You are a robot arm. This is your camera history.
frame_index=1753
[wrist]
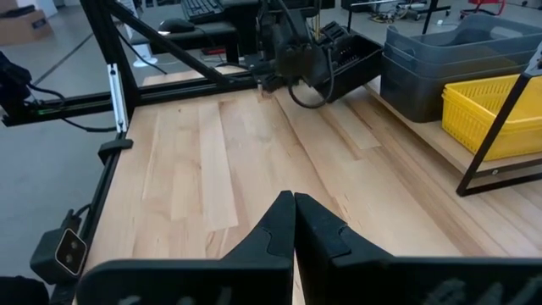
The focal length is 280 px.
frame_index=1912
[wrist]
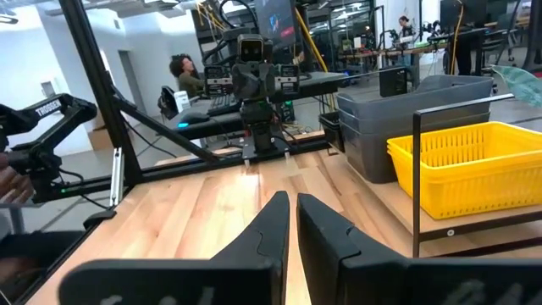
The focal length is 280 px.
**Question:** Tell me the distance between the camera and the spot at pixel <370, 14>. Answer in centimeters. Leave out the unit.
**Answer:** 432.8

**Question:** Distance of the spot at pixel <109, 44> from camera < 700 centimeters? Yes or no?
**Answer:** yes

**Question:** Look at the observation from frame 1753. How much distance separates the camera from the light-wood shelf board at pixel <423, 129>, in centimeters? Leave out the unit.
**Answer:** 44.7

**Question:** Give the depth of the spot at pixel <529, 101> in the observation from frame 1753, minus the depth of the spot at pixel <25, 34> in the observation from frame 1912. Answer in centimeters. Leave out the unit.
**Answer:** -332.2

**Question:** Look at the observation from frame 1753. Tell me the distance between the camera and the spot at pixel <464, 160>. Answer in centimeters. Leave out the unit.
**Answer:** 38.0

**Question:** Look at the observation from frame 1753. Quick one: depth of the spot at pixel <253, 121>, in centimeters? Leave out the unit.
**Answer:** 57.7

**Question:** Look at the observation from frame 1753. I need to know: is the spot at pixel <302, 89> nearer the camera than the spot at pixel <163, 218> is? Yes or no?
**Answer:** no

